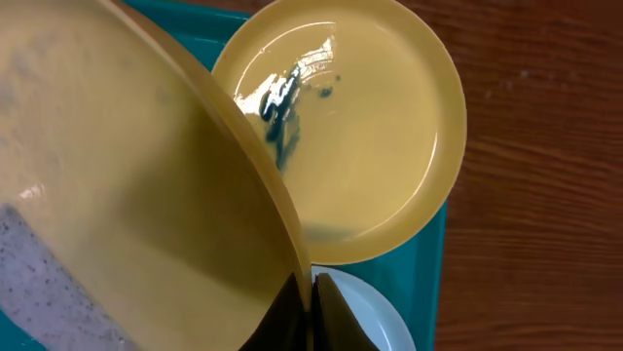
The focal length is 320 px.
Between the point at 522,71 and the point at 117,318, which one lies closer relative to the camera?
the point at 117,318

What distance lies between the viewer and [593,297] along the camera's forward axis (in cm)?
30.6

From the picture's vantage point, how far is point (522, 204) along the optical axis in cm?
28.4

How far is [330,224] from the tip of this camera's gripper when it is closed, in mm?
144

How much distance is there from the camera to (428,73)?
0.241 metres

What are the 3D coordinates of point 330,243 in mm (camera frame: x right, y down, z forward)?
(16, 51, 235)

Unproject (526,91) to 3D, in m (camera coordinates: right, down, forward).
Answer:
(0.195, -0.074, 0.280)

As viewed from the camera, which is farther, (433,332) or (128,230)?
(433,332)

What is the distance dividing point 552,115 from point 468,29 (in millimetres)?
114

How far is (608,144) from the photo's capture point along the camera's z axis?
303 millimetres

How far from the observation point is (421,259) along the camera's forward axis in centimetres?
26.1

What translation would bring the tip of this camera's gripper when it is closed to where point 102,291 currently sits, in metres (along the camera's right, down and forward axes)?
(-0.088, 0.015, 0.039)

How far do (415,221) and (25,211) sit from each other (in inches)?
9.05

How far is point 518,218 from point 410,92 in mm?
158

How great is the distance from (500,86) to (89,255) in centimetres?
31.6

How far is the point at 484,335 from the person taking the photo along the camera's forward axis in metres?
0.280

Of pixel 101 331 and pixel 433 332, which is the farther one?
pixel 433 332

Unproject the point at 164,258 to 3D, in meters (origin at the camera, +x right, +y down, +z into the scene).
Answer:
(-0.056, 0.033, 0.123)

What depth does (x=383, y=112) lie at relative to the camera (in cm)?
23.9

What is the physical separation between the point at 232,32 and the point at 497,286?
0.305 meters

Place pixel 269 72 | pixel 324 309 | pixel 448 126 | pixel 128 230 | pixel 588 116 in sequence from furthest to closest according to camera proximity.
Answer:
pixel 588 116
pixel 448 126
pixel 269 72
pixel 128 230
pixel 324 309

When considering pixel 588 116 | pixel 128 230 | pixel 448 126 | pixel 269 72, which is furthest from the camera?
pixel 588 116

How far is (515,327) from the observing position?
28.7 centimetres

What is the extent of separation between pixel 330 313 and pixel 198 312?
0.080 meters

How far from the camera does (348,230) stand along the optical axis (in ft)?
0.789

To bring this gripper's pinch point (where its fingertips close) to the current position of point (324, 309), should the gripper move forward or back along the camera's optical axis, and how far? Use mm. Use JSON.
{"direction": "back", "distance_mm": 25}

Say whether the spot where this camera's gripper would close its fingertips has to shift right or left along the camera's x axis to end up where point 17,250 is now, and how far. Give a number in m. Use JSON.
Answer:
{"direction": "left", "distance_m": 0.119}
